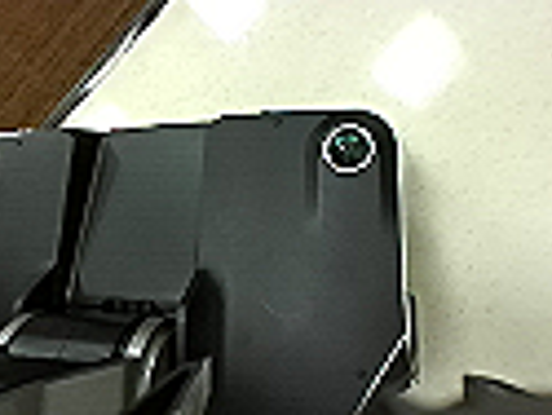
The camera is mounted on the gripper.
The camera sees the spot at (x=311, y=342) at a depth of 409 mm.
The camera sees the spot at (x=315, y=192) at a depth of 440 mm.
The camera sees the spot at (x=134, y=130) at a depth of 547 mm.
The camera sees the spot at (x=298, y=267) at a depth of 428 mm.
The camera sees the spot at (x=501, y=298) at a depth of 649 mm.
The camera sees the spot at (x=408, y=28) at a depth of 729 mm.
